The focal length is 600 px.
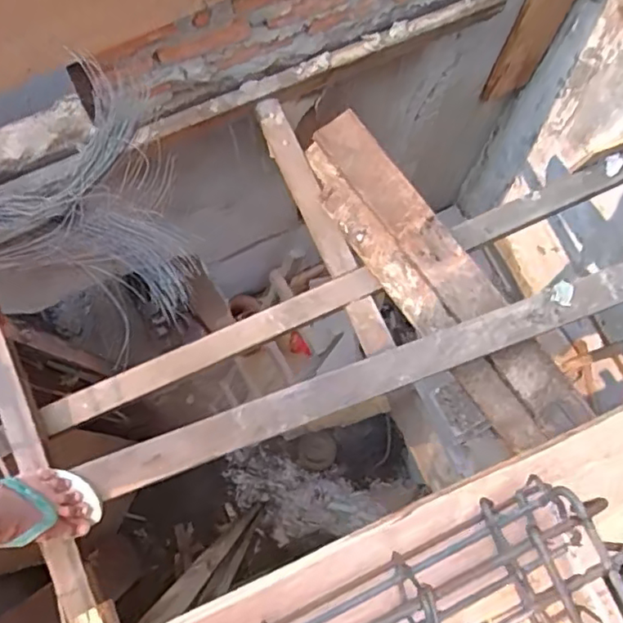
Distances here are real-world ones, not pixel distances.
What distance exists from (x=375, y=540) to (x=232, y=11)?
37.22 inches

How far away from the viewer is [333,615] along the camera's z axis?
715mm

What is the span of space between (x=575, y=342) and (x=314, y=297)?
145.7cm

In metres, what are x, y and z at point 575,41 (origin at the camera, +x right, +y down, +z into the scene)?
(0.715, -0.733, 1.621)

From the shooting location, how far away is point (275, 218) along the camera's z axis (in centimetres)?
203.2

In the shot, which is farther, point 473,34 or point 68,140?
point 473,34

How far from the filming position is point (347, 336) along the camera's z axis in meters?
2.122

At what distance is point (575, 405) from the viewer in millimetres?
1111

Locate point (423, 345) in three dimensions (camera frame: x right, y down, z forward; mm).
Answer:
(198, 60, 1060)

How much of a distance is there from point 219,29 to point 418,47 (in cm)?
50.1

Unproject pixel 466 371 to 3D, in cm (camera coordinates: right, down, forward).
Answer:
(30.3, 11.8, 116.9)

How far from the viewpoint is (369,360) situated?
1.070 m

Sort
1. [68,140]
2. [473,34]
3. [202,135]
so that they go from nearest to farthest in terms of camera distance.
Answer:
[68,140] → [202,135] → [473,34]

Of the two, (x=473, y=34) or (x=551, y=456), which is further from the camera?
(x=473, y=34)

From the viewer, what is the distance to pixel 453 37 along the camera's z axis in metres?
1.349

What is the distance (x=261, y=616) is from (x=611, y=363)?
173.0 cm

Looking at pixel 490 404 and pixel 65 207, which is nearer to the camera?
pixel 65 207

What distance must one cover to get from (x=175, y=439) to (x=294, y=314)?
358 mm

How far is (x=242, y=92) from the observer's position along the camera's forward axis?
1284 millimetres

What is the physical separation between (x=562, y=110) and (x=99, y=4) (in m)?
1.422

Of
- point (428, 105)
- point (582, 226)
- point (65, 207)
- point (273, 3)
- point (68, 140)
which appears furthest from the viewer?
point (582, 226)

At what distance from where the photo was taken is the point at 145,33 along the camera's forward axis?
1.004m

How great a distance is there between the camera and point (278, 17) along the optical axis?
1164mm
